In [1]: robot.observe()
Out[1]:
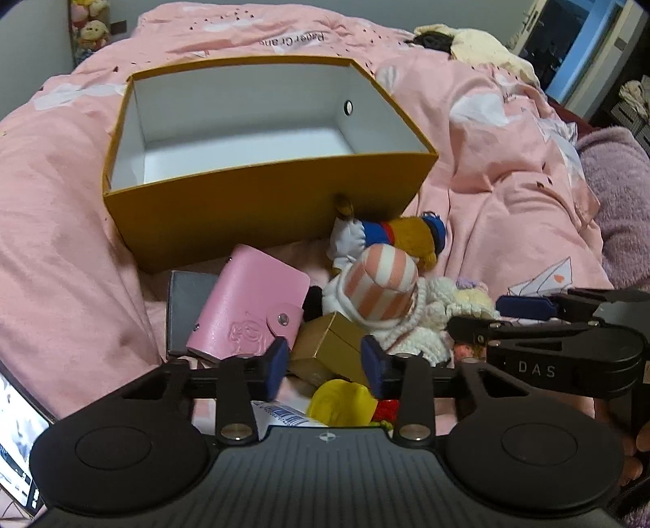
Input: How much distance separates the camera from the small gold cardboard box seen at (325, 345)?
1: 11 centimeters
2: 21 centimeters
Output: 2
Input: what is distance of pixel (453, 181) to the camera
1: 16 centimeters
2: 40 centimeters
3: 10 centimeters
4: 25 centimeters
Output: 2
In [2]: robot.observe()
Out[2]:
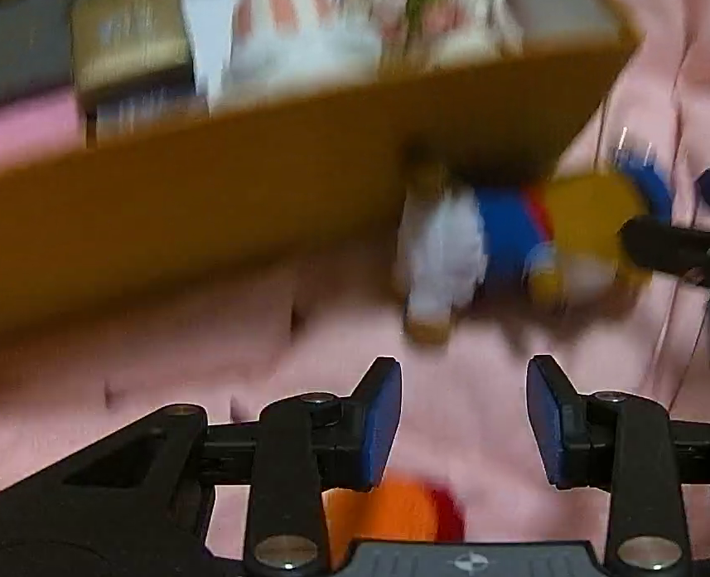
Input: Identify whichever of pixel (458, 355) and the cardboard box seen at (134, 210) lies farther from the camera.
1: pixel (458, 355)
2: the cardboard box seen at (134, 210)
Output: 1
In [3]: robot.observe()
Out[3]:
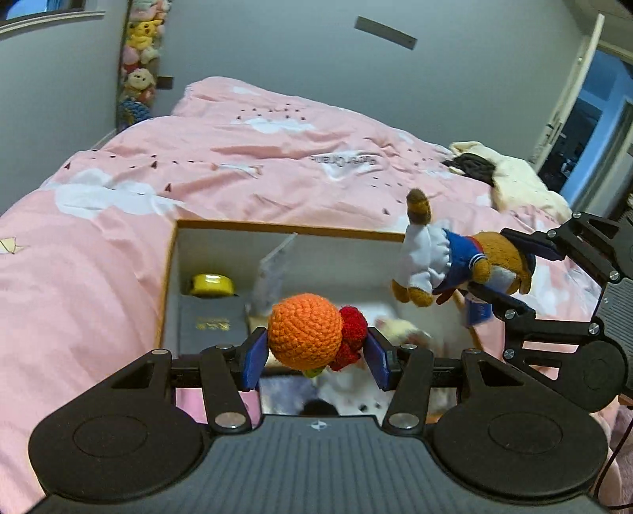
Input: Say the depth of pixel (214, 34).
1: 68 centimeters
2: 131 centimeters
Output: 2
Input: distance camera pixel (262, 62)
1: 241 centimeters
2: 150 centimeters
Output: 2
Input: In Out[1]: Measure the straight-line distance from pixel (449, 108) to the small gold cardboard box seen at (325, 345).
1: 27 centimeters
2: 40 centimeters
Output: 2
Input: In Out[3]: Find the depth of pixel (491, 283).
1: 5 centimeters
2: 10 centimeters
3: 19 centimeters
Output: 3
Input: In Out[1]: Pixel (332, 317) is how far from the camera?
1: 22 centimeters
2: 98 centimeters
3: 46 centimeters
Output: 1
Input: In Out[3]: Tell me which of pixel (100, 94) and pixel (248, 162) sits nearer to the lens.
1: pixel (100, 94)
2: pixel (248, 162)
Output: 2
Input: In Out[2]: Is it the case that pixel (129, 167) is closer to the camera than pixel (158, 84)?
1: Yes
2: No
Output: 1
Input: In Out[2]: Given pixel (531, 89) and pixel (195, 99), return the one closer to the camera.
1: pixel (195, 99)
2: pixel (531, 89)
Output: 2
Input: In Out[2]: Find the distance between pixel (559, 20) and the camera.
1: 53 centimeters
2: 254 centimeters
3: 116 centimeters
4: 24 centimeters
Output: 4
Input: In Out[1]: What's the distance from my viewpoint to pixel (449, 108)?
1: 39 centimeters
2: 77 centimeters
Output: 1
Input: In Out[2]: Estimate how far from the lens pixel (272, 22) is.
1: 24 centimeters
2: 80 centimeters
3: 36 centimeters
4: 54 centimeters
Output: 1
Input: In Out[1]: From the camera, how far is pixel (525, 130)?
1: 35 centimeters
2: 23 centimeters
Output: 1
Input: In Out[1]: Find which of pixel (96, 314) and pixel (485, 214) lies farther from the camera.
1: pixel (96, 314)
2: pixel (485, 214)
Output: 2
